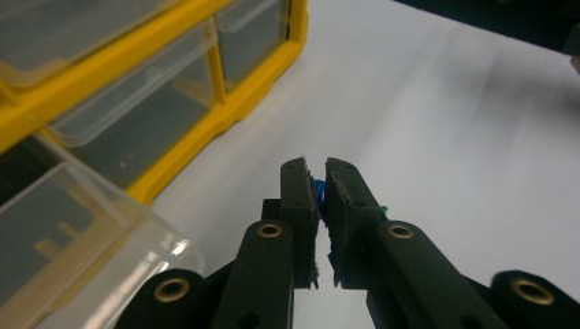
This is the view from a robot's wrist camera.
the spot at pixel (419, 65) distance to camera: 35.3 centimeters
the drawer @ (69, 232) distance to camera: 15.0 centimeters
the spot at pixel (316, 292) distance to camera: 19.6 centimeters
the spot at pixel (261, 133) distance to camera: 27.6 centimeters
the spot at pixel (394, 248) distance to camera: 6.6 centimeters
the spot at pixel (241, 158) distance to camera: 25.8 centimeters
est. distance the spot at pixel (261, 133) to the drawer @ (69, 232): 16.6 centimeters
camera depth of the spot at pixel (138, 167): 20.7 centimeters
